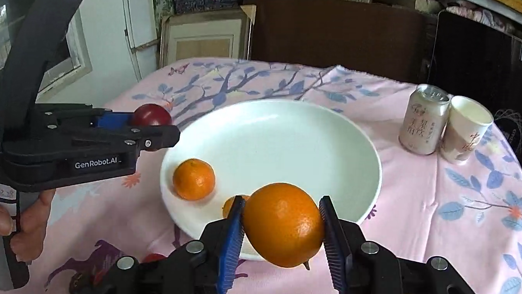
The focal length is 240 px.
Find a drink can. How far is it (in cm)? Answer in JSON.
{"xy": [424, 122], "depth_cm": 28.2}
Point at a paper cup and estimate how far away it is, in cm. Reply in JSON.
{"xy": [469, 118], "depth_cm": 23.9}
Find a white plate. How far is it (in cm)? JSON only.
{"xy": [255, 145], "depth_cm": 32.7}
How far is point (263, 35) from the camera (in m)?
1.101
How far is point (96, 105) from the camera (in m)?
1.039
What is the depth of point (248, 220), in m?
0.102
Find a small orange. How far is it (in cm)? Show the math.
Location: (192, 178)
Opposite edges: (187, 159), (200, 199)
Apparent size = √((200 − 187)² + (199 − 159)²) = 42 px
Actual size ≈ 4.3 cm
Depth = focal length × actual size / apparent size = 240 × 4.3 / 42 = 24.6 cm
